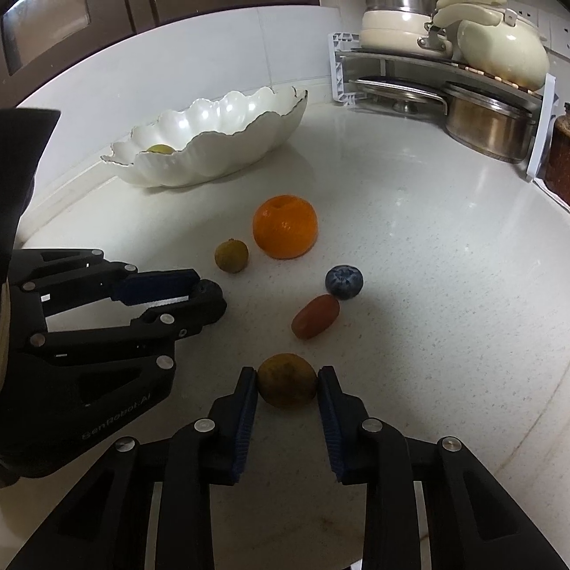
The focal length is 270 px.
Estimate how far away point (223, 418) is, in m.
0.084
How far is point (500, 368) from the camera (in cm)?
11.7
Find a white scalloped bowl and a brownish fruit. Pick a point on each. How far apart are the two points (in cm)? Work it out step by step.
White scalloped bowl: pixel (216, 139), depth ≈ 20.6 cm
Brownish fruit: pixel (286, 380), depth ≈ 11.1 cm
Difference in the image plane ≈ 19.0 cm
Depth difference = 20.6 − 11.1 = 9.5 cm
Straight-line distance = √(difference in the image plane² + depth difference²) = √(19.0² + 9.5²) = 21.2 cm
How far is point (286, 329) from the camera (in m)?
0.153
